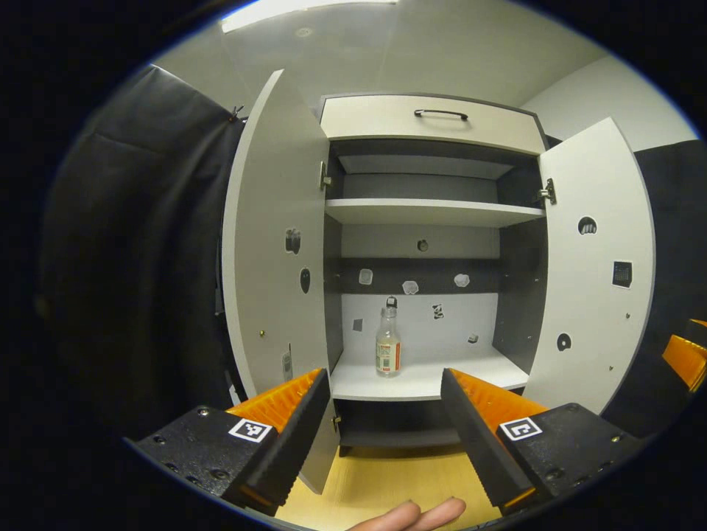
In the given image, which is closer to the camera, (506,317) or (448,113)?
(448,113)

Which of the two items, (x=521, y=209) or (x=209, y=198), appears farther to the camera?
(x=209, y=198)

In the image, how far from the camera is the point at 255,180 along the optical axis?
0.193 meters

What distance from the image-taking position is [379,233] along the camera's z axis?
678 mm

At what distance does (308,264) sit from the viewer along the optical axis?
0.354 metres

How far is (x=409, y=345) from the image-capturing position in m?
0.663

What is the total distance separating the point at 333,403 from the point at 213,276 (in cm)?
60.9

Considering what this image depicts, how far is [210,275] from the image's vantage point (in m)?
0.720

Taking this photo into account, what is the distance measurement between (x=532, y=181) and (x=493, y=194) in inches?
8.89

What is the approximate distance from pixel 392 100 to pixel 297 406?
0.568 metres

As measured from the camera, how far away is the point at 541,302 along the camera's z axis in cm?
37.7

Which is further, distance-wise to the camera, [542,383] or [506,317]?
[506,317]

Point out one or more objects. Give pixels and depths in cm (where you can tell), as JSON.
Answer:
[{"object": "dark handle", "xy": [442, 113], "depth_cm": 36.4}, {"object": "clear bottle", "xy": [388, 343]}]

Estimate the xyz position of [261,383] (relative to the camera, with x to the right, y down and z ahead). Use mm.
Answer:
(-94, 127, 190)

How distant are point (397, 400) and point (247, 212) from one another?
47.3cm

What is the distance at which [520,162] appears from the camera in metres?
0.398

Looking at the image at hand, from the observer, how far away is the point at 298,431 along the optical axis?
0.274ft

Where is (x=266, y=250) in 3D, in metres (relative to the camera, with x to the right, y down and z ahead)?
(-0.089, -0.017, 0.227)
